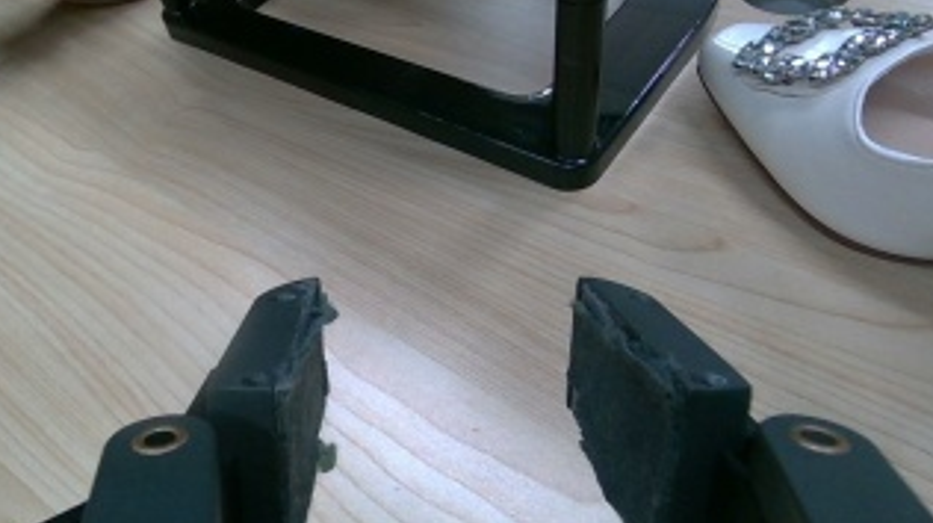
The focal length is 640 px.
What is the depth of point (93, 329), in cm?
25.5
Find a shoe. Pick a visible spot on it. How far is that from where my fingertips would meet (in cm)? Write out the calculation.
Where the fingertips would meet: at (447, 332), depth ≈ 11.2 cm
Shoe: at (931, 101), depth ≈ 22.3 cm
Ahead = object depth − fingertip depth = 22.3 − 11.2 = 11.1 cm
Right of the fingertips ≈ 17.9 cm
Down from the fingertips ≈ -7.4 cm
Distance = √(ahead² + right² + down²) = √(11.1² + 17.9² + (-7.4)²) = 22.3 cm
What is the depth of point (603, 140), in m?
0.25
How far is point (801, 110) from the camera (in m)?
0.21
